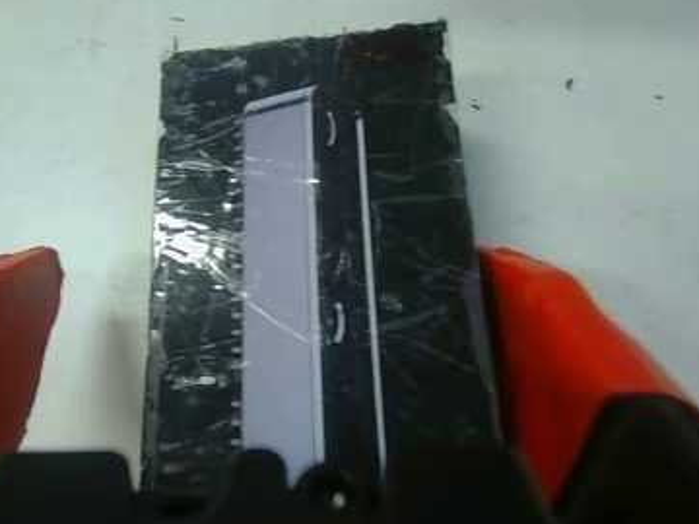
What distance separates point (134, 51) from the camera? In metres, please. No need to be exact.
From where the picture was taken, point (134, 51) is about 0.14 meters away.
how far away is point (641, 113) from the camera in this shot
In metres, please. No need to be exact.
Looking through the camera, point (641, 113) is about 0.13 meters away.
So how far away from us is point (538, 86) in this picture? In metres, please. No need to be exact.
In camera coordinates, point (538, 86) has a depth of 0.14 meters.
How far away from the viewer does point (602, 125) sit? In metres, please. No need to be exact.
In this image, the depth of point (602, 125) is roughly 0.13 meters.
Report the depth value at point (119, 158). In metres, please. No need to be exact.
The distance from the camera to point (119, 158) comes out to 0.13 meters.
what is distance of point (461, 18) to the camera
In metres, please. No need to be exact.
Looking through the camera, point (461, 18) is about 0.14 meters away.
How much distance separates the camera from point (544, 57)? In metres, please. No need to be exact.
Point (544, 57) is at a depth of 0.14 meters.
